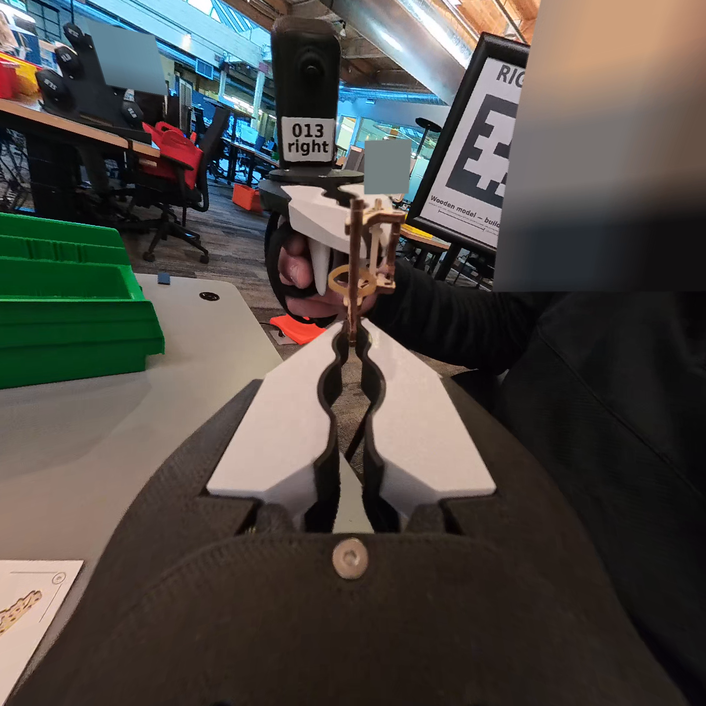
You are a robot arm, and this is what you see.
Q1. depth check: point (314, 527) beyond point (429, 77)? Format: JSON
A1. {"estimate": false}

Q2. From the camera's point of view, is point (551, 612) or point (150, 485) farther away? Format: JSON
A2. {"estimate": "point (150, 485)"}

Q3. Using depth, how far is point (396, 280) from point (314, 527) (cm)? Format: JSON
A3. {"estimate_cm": 26.2}

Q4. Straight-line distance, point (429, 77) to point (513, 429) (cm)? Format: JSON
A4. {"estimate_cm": 564.9}

